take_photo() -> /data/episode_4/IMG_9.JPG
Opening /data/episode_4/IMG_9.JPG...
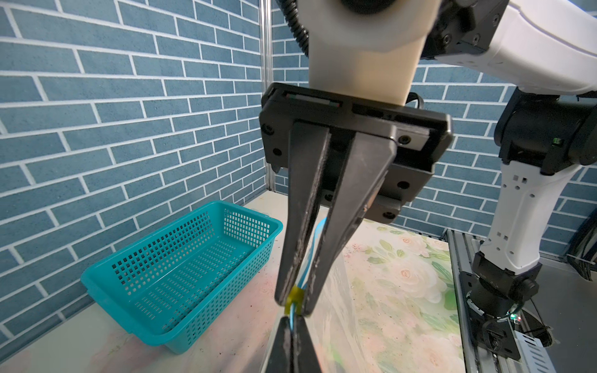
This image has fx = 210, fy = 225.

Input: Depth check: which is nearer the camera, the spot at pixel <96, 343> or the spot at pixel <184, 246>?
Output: The spot at pixel <96, 343>.
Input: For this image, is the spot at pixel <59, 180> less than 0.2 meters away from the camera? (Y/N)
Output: N.
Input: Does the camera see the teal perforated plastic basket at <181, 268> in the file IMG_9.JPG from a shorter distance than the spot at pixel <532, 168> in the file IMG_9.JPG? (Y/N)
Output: N.
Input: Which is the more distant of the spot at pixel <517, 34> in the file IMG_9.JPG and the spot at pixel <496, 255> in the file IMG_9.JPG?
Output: The spot at pixel <496, 255> in the file IMG_9.JPG.
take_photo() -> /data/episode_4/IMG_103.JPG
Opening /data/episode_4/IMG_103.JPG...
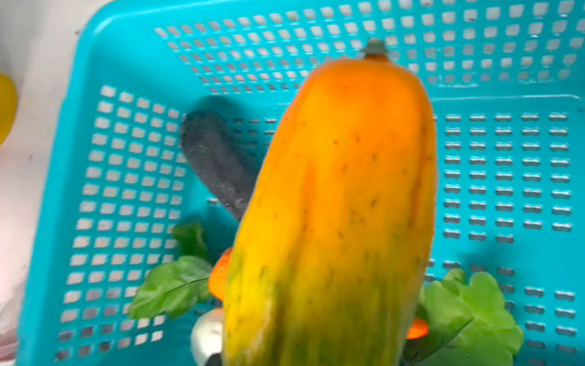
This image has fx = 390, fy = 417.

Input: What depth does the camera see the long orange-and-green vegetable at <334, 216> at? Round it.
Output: Approximately 0.07 meters.
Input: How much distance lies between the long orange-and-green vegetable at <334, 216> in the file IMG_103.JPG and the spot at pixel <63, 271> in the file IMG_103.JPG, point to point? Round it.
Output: Approximately 0.24 meters.
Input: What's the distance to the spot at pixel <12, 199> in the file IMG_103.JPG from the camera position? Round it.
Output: Approximately 0.42 meters.
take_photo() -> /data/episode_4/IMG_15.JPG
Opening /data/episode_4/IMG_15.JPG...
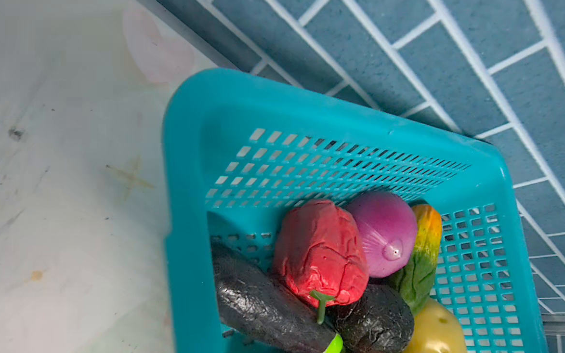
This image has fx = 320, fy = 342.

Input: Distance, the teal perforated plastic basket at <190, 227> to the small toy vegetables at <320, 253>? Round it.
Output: Approximately 0.11 meters.
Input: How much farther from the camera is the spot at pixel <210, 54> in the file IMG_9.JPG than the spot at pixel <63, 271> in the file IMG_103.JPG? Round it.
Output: 0.34 meters.
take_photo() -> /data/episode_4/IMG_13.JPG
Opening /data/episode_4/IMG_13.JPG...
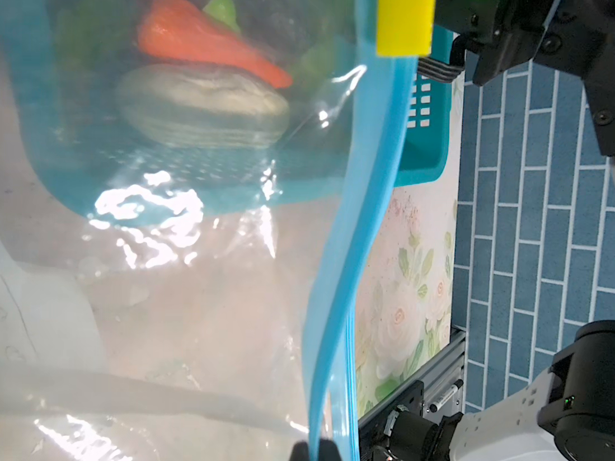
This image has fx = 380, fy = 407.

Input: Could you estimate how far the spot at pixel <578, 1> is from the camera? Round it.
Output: Approximately 0.12 meters.
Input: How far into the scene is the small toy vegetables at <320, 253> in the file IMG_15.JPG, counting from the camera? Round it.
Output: Approximately 0.21 meters.
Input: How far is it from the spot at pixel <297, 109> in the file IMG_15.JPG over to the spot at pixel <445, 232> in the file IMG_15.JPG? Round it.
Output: Approximately 0.26 meters.
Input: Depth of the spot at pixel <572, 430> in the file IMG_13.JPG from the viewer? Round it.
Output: Approximately 0.24 meters.
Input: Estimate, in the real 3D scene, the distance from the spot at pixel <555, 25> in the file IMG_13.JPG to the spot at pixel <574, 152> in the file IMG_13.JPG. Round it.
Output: Approximately 0.63 meters.
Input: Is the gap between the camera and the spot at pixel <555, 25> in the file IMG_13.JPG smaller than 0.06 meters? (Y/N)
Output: N.
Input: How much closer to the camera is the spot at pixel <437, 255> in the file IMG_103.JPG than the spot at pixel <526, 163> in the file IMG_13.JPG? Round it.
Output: 0.43 meters.
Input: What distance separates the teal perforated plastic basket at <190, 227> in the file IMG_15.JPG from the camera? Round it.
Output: Approximately 0.12 meters.
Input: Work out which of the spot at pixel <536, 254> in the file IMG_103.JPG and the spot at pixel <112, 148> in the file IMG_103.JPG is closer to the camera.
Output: The spot at pixel <536, 254> in the file IMG_103.JPG.
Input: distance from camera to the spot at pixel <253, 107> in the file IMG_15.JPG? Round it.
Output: Approximately 0.16 meters.
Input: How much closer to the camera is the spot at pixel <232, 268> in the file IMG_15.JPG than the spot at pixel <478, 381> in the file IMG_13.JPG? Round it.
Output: 0.60 meters.
